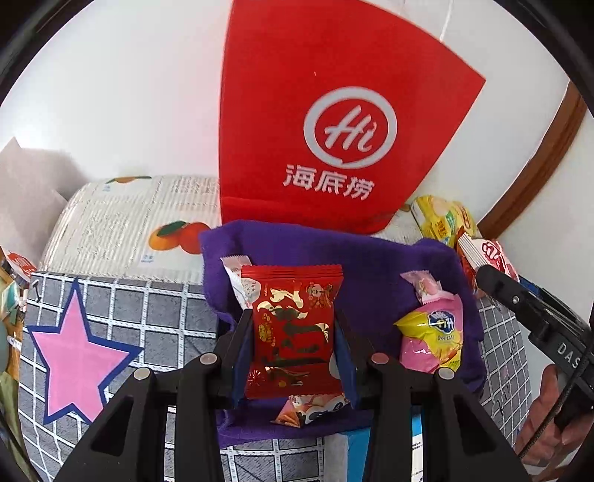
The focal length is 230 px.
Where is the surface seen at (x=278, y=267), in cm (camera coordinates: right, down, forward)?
(-0.8, 0.6, 12.0)

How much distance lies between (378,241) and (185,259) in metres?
0.232

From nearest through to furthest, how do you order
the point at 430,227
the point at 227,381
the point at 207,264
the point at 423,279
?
the point at 227,381
the point at 207,264
the point at 423,279
the point at 430,227

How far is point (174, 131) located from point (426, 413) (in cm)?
36.8

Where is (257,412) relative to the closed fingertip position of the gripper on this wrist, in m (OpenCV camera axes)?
(-0.031, 0.100, 0.034)

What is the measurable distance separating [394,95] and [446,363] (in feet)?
0.938

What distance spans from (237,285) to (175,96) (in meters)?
0.250

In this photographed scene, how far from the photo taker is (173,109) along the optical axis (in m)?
0.221

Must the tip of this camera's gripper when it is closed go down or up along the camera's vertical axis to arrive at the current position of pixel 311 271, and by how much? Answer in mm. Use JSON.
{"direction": "up", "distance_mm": 27}

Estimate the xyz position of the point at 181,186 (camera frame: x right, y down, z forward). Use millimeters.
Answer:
(-164, -105, 297)

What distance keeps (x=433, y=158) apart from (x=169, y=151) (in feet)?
1.128

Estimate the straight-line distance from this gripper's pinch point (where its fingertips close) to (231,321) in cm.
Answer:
6.7

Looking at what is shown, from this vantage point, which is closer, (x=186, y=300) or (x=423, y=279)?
(x=186, y=300)

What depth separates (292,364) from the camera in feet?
0.327

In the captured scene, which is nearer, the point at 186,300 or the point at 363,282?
the point at 186,300

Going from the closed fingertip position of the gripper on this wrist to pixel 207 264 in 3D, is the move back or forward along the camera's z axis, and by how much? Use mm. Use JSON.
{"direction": "forward", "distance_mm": 75}

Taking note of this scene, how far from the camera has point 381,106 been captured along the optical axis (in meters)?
0.147

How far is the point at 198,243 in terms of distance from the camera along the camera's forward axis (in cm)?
25.4

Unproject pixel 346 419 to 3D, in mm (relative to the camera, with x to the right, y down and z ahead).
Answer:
(46, 142, 159)

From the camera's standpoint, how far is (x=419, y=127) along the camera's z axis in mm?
161

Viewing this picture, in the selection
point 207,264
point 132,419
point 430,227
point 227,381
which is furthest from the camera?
point 430,227

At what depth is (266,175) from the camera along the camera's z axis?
0.214 meters

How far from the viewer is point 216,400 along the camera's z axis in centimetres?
6.4

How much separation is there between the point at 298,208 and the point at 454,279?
0.251 metres

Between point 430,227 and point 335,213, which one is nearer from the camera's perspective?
point 335,213

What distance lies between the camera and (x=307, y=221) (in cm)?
26.9

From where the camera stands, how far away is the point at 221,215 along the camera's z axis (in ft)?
0.849
